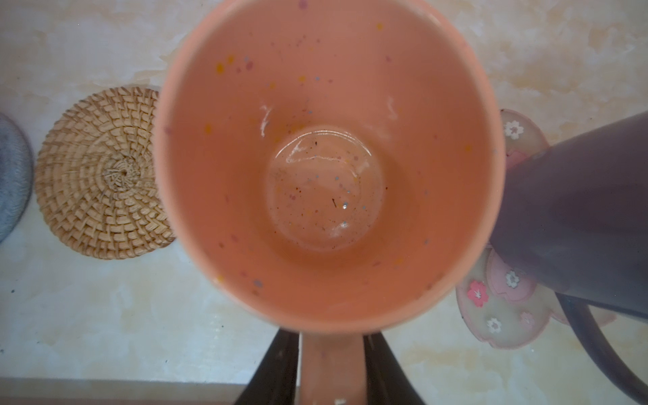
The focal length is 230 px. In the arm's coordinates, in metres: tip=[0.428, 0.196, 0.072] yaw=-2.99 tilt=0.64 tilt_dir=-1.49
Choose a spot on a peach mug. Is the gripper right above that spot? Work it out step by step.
Peach mug: at (326, 175)
Spot straight below the gripper: (326, 325)
Gap right in the picture ≈ 0.001 m
Gap up in the picture ≈ 0.068 m
Picture right, in the arm's axes = (cos(yaw), sin(yaw)) = (cos(-2.99), sin(-2.99)) = (-0.989, -0.151)
Picture up, in the arm's axes = (-sin(yaw), cos(yaw)) = (0.151, -0.989)
Move = gap right * picture right + gap up * picture up = 0.001 * (-0.989, -0.151) + 0.068 * (0.151, -0.989) = (0.009, -0.067) m
Goal = tip + move = (0.428, 0.196) + (0.009, -0.067) = (0.437, 0.129) m
Length of the move = sqrt(0.009^2 + (-0.067)^2) = 0.068 m
Lined up (within 0.02 m)? 0.068 >= 0.02, so no
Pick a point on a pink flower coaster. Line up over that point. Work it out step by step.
Pink flower coaster: at (490, 316)
Spot straight below the gripper: (326, 325)
Gap right in the picture ≈ 0.116 m
Gap up in the picture ≈ -0.015 m (measured parallel to the ground, though from here the point appears above the landing spot)
Picture right, in the arm's axes = (cos(yaw), sin(yaw)) = (cos(-2.99), sin(-2.99)) = (-0.989, -0.151)
Picture up, in the arm's axes = (-sin(yaw), cos(yaw)) = (0.151, -0.989)
Move = gap right * picture right + gap up * picture up = 0.116 * (-0.989, -0.151) + (-0.015) * (0.151, -0.989) = (-0.117, -0.003) m
Goal = tip + move = (0.428, 0.196) + (-0.117, -0.003) = (0.311, 0.193) m
Length of the move = sqrt((-0.117)^2 + (-0.003)^2) = 0.117 m
Lined up to begin with (within 0.02 m)? 0.117 >= 0.02, so no
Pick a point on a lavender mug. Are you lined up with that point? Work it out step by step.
Lavender mug: at (574, 211)
Spot straight below the gripper: (326, 325)
Gap right in the picture ≈ 0.108 m
Gap up in the picture ≈ 0.045 m
Picture right, in the arm's axes = (cos(yaw), sin(yaw)) = (cos(-2.99), sin(-2.99)) = (-0.989, -0.151)
Picture up, in the arm's axes = (-sin(yaw), cos(yaw)) = (0.151, -0.989)
Move = gap right * picture right + gap up * picture up = 0.108 * (-0.989, -0.151) + 0.045 * (0.151, -0.989) = (-0.100, -0.061) m
Goal = tip + move = (0.428, 0.196) + (-0.100, -0.061) = (0.328, 0.135) m
Length of the move = sqrt((-0.100)^2 + (-0.061)^2) = 0.117 m
Lined up (within 0.02 m)? 0.117 >= 0.02, so no
